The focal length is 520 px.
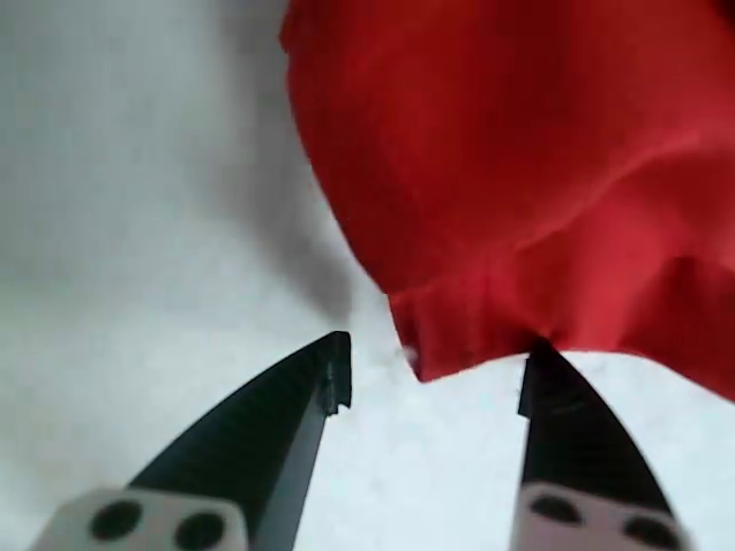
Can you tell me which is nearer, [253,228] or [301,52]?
[301,52]

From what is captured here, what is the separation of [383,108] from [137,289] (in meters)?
0.077

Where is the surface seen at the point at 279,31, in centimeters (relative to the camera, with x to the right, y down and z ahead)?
(-1.6, -4.5, 9.7)

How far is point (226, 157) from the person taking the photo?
11.0 cm

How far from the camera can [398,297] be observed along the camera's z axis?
0.393ft

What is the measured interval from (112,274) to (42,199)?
0.074 ft

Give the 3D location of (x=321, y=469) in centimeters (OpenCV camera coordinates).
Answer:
(-1.4, 5.9, 15.8)

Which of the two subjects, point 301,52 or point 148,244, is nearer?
point 301,52

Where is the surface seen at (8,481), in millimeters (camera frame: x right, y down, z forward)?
(-123, 71, 181)

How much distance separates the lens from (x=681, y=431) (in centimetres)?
13.3

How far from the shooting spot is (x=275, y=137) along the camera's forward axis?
0.107 metres

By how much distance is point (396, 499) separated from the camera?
16.1 centimetres

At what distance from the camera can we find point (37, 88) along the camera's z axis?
108 mm

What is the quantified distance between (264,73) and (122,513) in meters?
0.078

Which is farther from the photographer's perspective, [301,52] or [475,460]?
[475,460]

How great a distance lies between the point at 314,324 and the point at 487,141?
2.40 inches

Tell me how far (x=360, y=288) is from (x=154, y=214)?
0.164 feet

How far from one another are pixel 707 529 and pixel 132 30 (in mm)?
197

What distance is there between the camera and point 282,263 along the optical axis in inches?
4.81

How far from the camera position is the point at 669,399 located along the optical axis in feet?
0.422

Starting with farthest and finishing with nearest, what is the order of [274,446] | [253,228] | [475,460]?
[475,460], [253,228], [274,446]

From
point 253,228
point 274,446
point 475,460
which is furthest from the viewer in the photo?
point 475,460

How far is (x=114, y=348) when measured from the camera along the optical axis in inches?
5.61
